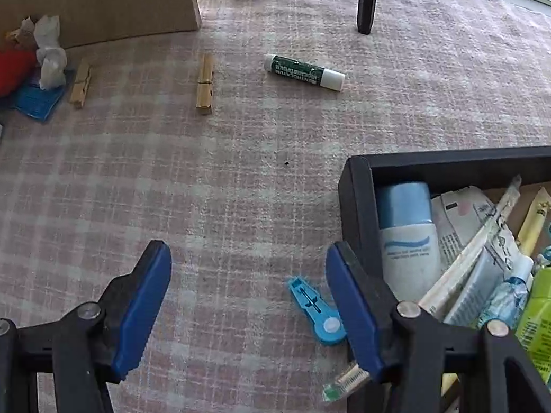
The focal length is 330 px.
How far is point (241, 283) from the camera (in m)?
0.210
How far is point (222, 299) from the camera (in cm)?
20.6
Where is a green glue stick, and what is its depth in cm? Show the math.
Location: (318, 75)
Opposite edges: (264, 61), (343, 82)
Size in the image = sqrt((343 - 264)**2 + (82 - 61)**2) = 82 px
Actual size ~ 6.8 cm
Distance = focal length * actual size / size in the image = 330 * 6.8 / 82 = 27.4 cm
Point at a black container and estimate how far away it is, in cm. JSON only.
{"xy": [486, 168], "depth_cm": 18.7}
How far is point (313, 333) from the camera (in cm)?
19.1
